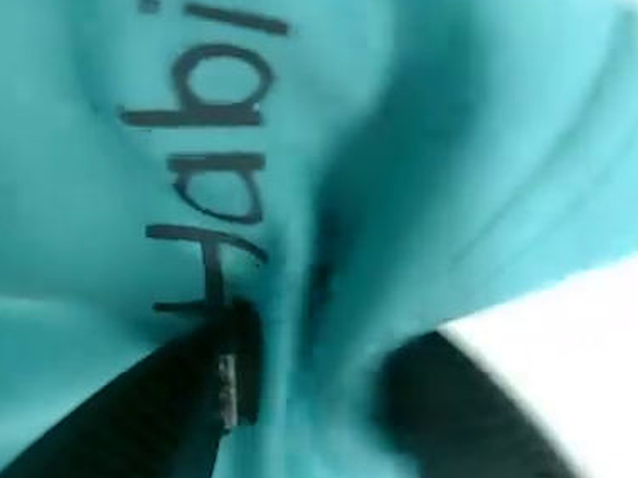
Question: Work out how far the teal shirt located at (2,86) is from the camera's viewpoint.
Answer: approximately 0.107 m

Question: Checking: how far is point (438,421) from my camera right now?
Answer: approximately 0.105 m

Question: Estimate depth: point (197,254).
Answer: approximately 0.128 m

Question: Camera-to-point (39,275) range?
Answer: approximately 0.126 m

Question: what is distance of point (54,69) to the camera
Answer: approximately 0.107 m

